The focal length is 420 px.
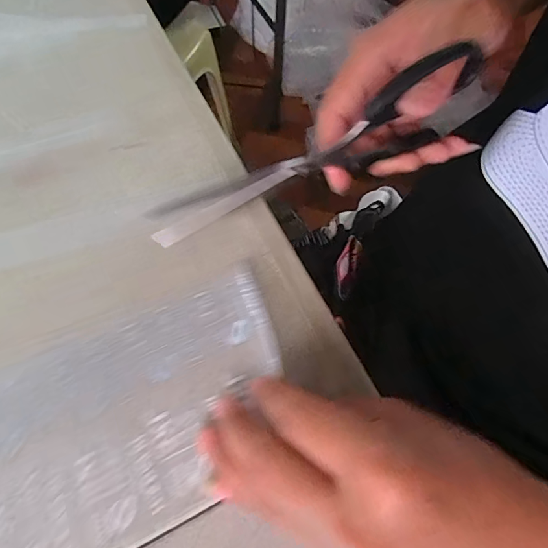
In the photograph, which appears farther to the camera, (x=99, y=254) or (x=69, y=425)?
(x=99, y=254)

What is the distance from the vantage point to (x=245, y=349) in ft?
0.82

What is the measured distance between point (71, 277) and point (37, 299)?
24 mm

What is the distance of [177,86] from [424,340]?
1.014 feet

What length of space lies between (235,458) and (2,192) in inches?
9.75

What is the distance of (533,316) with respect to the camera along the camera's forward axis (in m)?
0.36

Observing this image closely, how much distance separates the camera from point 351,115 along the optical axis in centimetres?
23.8

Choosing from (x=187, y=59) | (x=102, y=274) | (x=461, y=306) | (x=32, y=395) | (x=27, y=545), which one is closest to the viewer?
(x=27, y=545)

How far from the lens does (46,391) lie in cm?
24.5

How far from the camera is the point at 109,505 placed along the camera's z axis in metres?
0.23

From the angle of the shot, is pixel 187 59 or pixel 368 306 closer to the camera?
pixel 368 306

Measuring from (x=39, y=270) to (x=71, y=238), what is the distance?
2.8cm

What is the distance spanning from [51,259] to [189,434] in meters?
0.15

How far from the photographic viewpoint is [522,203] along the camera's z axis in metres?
0.26

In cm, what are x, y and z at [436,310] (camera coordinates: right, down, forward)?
(14.6, 3.0, 40.2)

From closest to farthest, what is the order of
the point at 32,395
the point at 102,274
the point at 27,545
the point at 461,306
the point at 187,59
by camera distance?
the point at 27,545 → the point at 32,395 → the point at 102,274 → the point at 461,306 → the point at 187,59

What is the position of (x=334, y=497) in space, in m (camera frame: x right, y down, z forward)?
(0.021, 0.079, 0.165)

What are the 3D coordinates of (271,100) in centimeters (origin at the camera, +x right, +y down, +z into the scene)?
(-1.2, -53.5, 124.1)

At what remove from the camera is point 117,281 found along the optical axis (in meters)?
0.27

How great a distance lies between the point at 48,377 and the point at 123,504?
81mm

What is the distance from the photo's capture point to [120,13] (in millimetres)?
367

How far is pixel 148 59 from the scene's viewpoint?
34.0 cm
